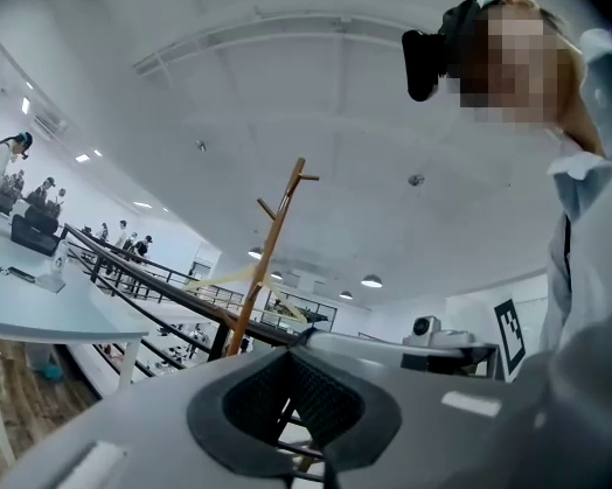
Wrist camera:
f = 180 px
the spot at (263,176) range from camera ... 3618 millimeters
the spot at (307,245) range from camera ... 5333 millimeters
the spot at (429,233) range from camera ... 3406 millimeters
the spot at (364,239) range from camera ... 4370 millimeters
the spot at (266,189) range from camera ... 3951 millimeters
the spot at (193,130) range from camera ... 2679 millimeters
